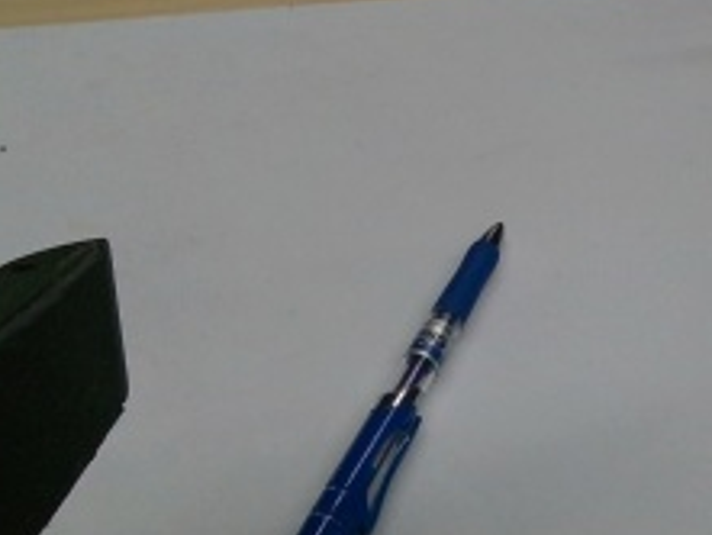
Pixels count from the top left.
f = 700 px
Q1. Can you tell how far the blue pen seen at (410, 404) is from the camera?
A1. 0.203 meters

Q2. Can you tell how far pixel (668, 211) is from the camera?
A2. 0.280 meters

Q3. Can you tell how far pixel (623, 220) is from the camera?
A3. 0.275 meters

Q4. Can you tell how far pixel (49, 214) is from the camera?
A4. 0.271 meters

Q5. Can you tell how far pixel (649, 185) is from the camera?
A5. 0.291 meters

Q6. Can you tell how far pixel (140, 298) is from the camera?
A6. 0.242 meters

